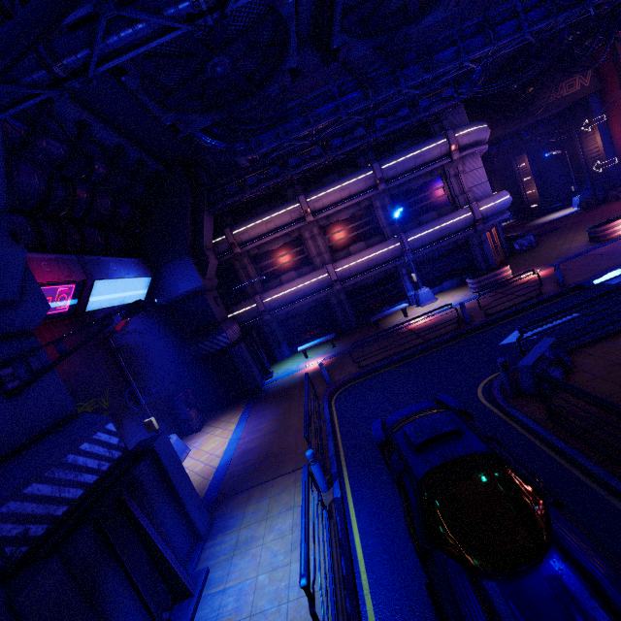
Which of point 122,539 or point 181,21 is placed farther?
point 122,539

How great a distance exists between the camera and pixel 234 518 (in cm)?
793

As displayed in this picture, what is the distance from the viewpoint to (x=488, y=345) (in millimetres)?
11609

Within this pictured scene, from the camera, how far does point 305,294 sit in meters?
20.3

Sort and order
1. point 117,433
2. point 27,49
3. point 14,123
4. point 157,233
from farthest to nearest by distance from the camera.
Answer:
point 157,233, point 14,123, point 117,433, point 27,49

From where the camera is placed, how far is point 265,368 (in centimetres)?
1869

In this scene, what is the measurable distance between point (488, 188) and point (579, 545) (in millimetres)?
22474

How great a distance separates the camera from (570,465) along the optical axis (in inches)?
230

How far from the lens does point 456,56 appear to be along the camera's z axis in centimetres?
1126

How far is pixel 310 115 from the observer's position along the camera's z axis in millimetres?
12211

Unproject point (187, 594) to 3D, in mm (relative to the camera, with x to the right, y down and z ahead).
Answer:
(-2393, 5534, 6055)

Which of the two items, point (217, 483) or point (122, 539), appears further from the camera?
point (217, 483)

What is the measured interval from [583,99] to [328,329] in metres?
30.7

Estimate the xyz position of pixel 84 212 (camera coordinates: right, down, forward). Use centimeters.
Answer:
(-879, -380, 1210)

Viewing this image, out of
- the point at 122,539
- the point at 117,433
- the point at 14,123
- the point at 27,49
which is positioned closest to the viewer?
the point at 27,49

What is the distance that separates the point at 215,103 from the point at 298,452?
12501 millimetres

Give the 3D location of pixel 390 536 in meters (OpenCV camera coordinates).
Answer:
(1.53, 4.32, 5.95)

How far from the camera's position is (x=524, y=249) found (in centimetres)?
2294

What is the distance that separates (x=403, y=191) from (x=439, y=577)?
20.5m

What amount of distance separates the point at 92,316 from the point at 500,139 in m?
36.2

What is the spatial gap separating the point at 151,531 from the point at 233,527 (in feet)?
7.64

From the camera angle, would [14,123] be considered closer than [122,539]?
No

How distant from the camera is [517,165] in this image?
3809 cm
